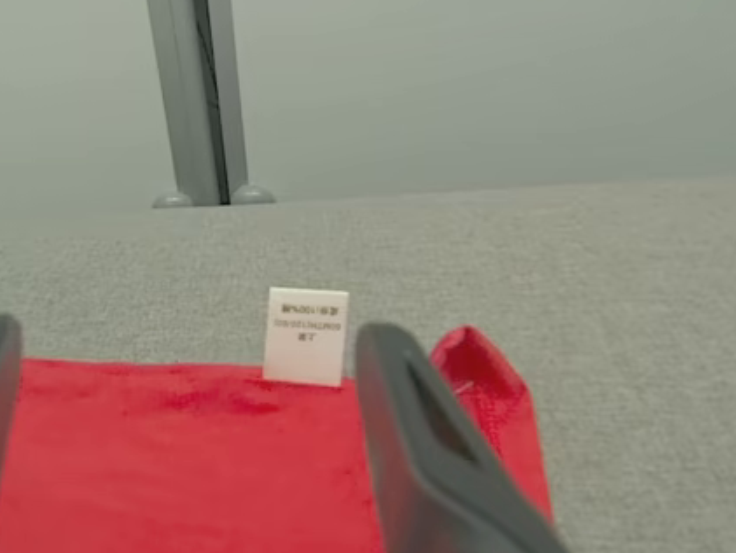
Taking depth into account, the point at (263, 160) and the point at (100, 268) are 36.6 cm apart.
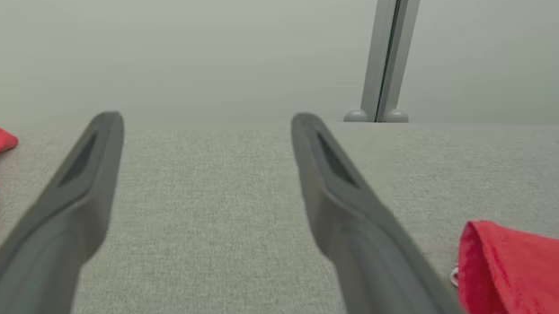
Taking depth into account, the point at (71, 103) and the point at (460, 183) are 61.7 cm apart.
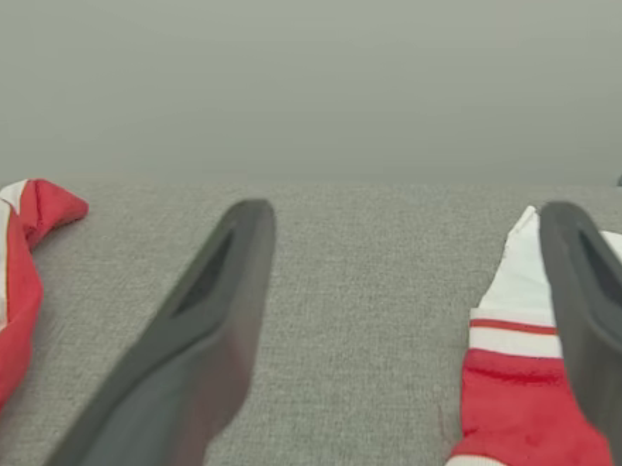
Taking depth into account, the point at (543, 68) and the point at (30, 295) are 51.7 cm apart.
